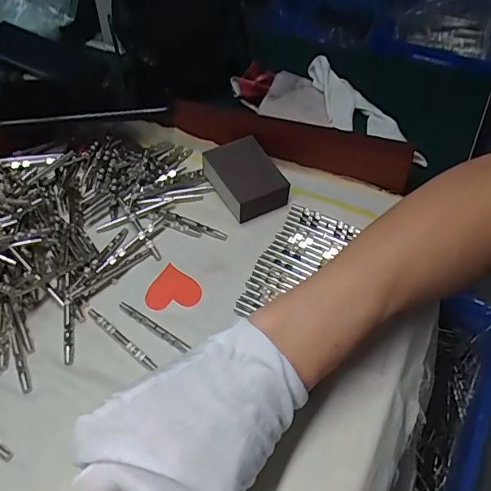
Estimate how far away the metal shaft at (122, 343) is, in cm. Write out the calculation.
Edges: (88, 310), (155, 369)
Physical size ≈ 6.1 cm
Size in pixels = √((155 − 88)² + (369 − 310)²) = 89 px
Focal length ≈ 460 px
Depth = focal length × physical size ÷ size in pixels = 460 × 6.1 ÷ 89 = 31.5 cm
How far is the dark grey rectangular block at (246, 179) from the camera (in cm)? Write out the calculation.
Edges: (224, 144), (270, 212)
Physical size ≈ 7.0 cm
Size in pixels = √((270 − 224)² + (212 − 144)²) = 82 px
Depth = focal length × physical size ÷ size in pixels = 460 × 7.0 ÷ 82 = 39.3 cm
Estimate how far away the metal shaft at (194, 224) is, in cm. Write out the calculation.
Edges: (161, 213), (226, 239)
Physical size ≈ 5.7 cm
Size in pixels = √((226 − 161)² + (239 − 213)²) = 70 px
Depth = focal length × physical size ÷ size in pixels = 460 × 5.7 ÷ 70 = 37.5 cm
